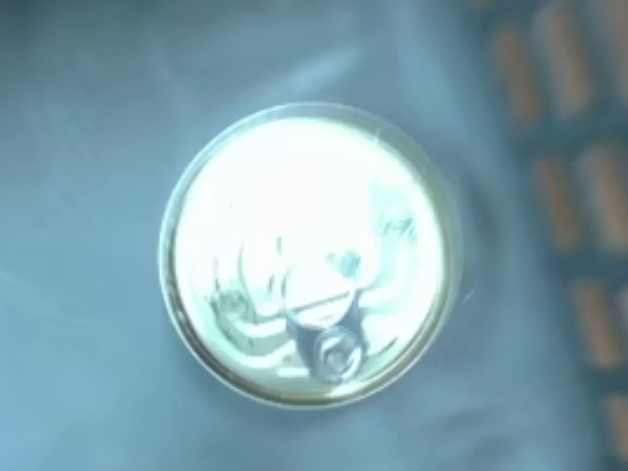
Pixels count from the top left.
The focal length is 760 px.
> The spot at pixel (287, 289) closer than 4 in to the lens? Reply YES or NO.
NO.
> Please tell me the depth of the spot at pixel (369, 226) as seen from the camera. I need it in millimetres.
It's about 192 mm away.
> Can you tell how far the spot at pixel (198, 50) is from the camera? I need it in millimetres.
Around 217 mm.
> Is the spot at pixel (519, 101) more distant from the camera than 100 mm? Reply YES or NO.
YES.
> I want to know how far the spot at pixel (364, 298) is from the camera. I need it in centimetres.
Close to 19.2 cm.
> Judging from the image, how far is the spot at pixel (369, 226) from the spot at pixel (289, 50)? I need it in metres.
Close to 0.061 m.
